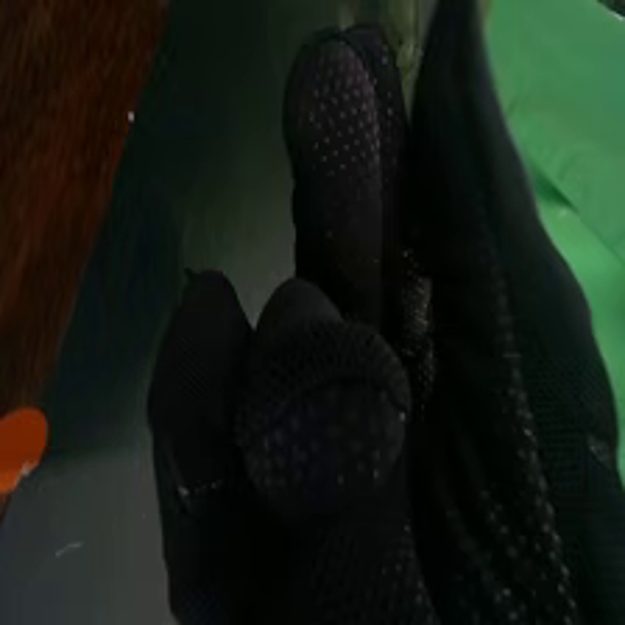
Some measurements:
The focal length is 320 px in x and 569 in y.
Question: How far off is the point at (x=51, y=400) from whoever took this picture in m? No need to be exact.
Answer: 0.09 meters

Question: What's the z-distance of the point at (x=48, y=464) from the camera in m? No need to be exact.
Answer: 0.09 meters

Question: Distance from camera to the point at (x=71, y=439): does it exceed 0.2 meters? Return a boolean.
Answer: false

